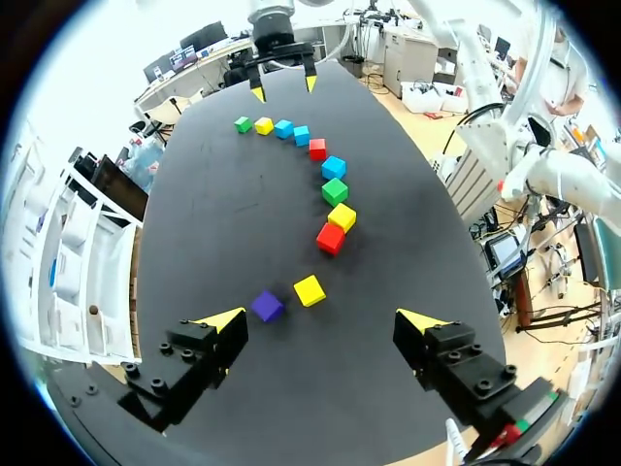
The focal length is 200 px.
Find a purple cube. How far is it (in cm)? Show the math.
Position in the image: (267, 306)
Opposite edges: (257, 297), (277, 316)
Size in pixels = sqrt((277 - 257)^2 + (316 - 297)^2) = 28 px
Actual size ≈ 3.6 cm
Depth = focal length * actual size / size in pixels = 200 * 3.6 / 28 = 25.7 cm
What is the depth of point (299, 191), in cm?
35.5
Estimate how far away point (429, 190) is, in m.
0.329
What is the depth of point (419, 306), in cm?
25.7
